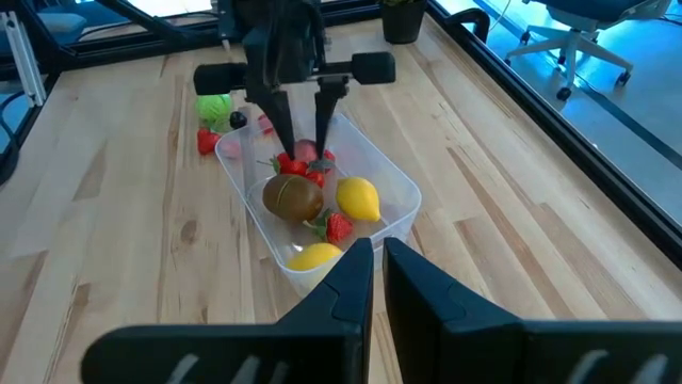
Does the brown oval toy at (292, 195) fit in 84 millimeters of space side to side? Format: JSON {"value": true}
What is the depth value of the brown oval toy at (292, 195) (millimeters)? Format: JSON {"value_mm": 355}
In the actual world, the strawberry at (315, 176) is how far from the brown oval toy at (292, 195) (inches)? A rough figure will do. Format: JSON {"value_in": 2}
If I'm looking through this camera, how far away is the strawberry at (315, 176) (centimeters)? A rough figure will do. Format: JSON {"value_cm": 39}
